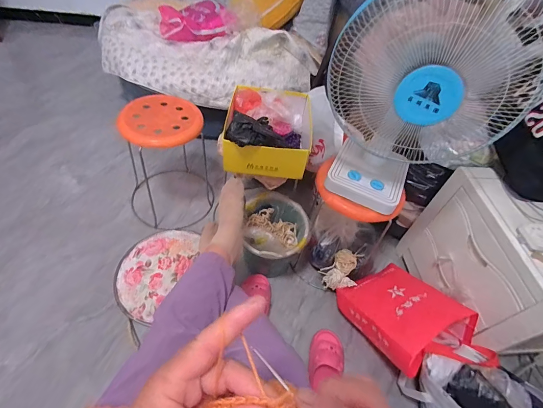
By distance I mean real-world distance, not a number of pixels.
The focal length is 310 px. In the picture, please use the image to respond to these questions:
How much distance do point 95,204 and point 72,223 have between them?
0.122m

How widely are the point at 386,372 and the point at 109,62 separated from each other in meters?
1.846

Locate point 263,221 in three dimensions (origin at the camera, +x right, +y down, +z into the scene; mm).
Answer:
(-28, 62, 1086)

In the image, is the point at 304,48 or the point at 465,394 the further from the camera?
the point at 304,48

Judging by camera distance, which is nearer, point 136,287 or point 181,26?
point 136,287

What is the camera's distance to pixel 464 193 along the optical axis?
100.7 cm

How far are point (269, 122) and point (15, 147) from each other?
138.0 cm

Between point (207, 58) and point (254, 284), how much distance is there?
114.6 cm

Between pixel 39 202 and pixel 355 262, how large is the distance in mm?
1313

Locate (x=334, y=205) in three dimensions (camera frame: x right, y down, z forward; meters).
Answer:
(0.188, 0.005, 0.919)

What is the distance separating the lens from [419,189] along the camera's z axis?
124.4 cm

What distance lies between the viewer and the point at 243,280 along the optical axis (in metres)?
1.190

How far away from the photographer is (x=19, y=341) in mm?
984

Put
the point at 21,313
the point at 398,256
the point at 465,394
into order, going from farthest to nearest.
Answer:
the point at 398,256, the point at 21,313, the point at 465,394

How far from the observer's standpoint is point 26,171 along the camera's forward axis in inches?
57.13

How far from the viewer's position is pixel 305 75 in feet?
5.324

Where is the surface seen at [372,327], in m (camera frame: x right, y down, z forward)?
(0.308, 0.379, 0.944)

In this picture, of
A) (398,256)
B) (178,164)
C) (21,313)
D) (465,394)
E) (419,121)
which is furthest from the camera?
(178,164)

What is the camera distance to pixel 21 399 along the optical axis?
887 mm

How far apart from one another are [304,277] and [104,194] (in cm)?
94.5

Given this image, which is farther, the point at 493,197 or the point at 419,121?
the point at 493,197

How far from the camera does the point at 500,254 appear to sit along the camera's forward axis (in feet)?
2.834

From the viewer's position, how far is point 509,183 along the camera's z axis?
969mm
